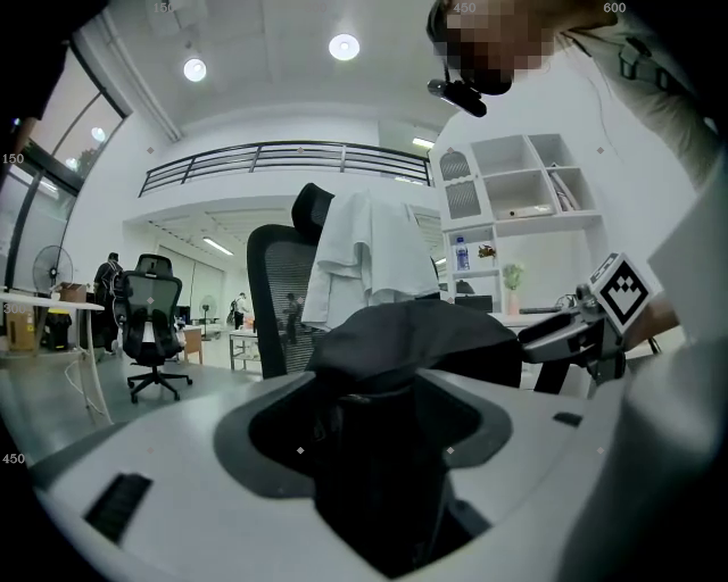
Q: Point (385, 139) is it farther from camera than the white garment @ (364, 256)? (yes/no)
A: Yes.
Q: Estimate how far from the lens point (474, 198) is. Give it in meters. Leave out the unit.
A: 0.82
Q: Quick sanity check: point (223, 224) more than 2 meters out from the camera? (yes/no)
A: Yes.
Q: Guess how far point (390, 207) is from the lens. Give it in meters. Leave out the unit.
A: 0.39
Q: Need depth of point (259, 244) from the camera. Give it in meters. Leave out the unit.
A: 0.32
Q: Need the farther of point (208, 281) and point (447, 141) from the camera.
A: point (208, 281)
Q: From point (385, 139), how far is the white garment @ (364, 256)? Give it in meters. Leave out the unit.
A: 4.70
